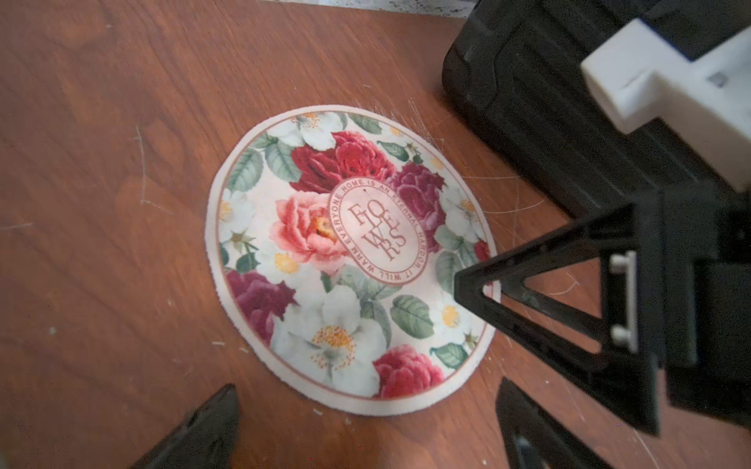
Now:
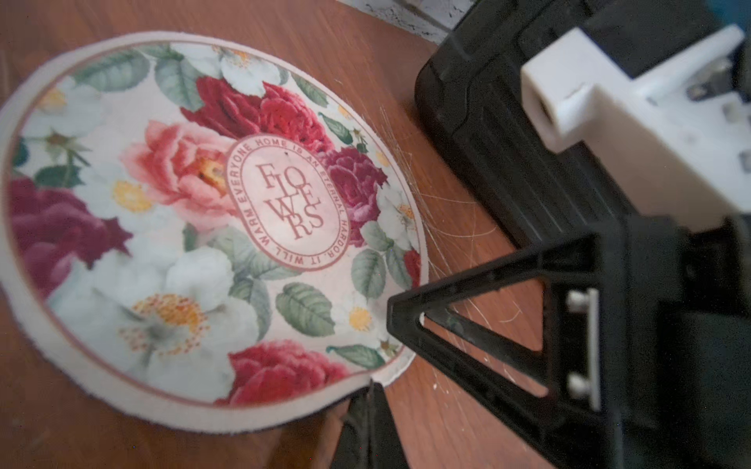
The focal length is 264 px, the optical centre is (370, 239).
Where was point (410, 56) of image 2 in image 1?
[437, 41]
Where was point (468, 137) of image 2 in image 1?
[501, 112]
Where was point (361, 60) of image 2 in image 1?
[387, 59]
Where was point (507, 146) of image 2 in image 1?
[544, 113]
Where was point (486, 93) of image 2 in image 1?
[515, 64]
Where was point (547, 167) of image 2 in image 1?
[593, 127]
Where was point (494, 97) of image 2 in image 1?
[523, 66]
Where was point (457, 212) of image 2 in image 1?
[496, 189]
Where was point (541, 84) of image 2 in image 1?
moved
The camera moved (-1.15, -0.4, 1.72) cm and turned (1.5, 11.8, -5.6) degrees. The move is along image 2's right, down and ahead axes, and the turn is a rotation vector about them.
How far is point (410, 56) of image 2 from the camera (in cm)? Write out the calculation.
In image 1: (437, 41)
Lens distortion: small, but non-square pixels can throw off triangulation
Depth by eye ≈ 28.4 cm
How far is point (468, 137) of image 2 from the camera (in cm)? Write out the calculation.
In image 1: (501, 112)
Lens distortion: small
With the camera's turn undone = (501, 112) rotated by (-1.5, -11.8, 5.6) degrees = (448, 139)
Shift in x = 448 - 468 = -20 px
Pixels from centre = 448 - 370 = 78 px
Depth = (focal length × move right - pixels from centre × move ahead) / shift = (264 × (-1.15) - 78 × 1.72) / (-20) = (-303.6 - 134.16) / (-20) = -437.76 / (-20) = 21.9 cm
